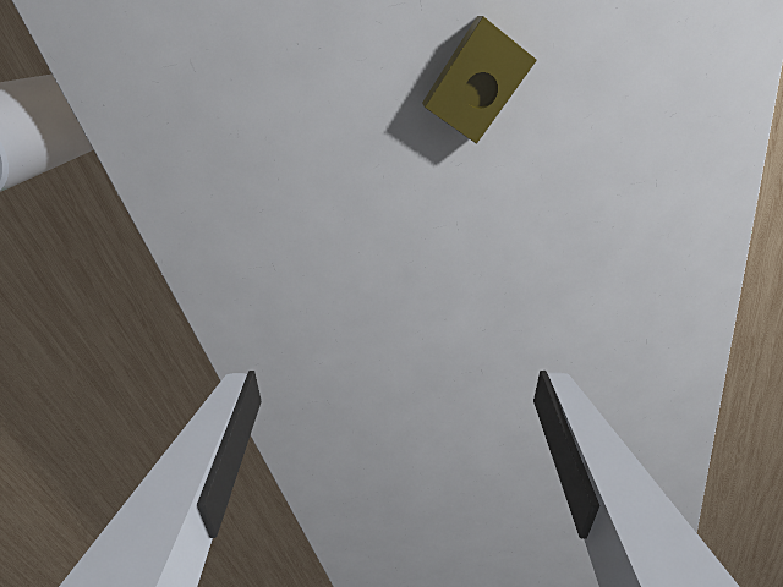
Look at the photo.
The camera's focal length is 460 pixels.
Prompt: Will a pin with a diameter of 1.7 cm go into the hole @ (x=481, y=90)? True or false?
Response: True.

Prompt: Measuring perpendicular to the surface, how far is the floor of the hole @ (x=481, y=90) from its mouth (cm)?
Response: 1.0

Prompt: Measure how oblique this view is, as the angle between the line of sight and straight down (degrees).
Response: 30

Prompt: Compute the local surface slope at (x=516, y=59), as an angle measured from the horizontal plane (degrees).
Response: 0

